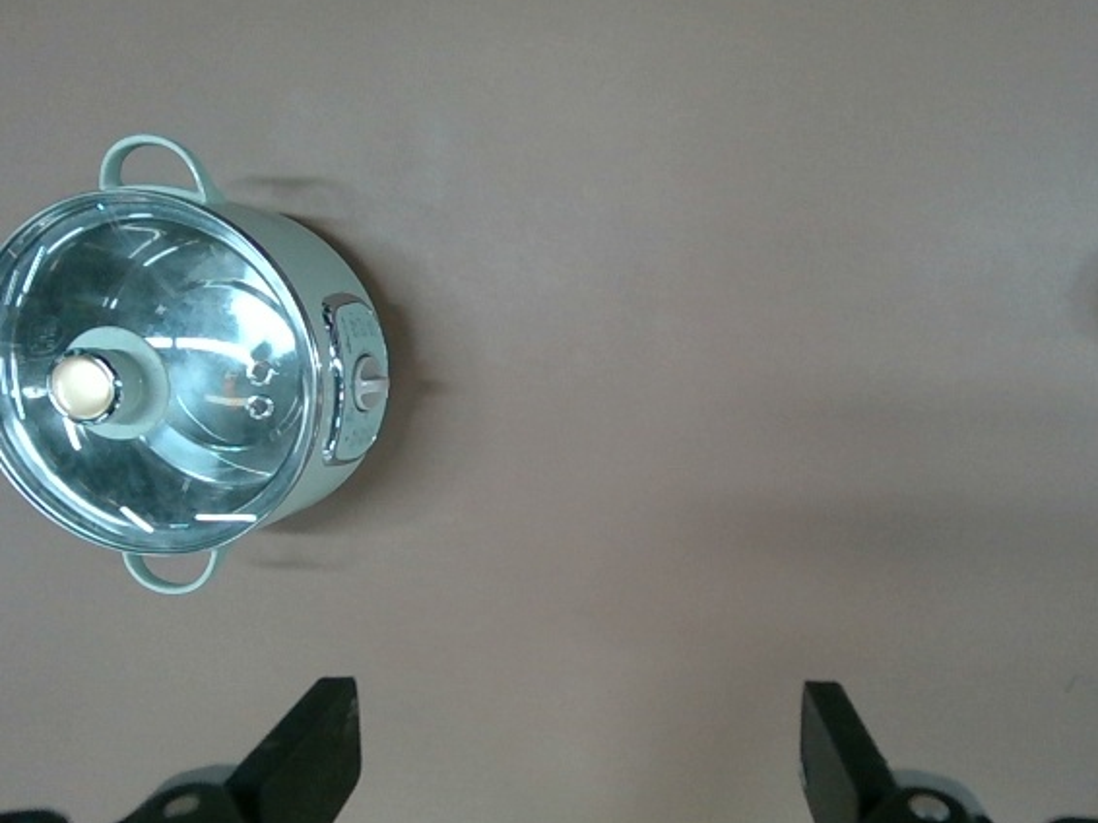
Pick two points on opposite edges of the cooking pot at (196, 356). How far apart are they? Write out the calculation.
Actual size ≈ 26.3 cm
Opposite edges: (33, 503), (308, 229)
Size in pixels = √((308 − 33)² + (503 − 229)²) = 388 px
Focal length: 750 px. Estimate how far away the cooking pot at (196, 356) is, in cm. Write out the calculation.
Depth = focal length × actual size / size in pixels = 750 × 26.3 / 388 = 50.8 cm
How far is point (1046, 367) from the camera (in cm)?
59.0
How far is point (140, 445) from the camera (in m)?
0.54
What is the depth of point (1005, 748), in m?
0.65
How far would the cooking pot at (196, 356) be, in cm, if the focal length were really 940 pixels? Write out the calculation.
Depth = focal length × actual size / size in pixels = 940 × 26.3 / 388 = 63.7 cm
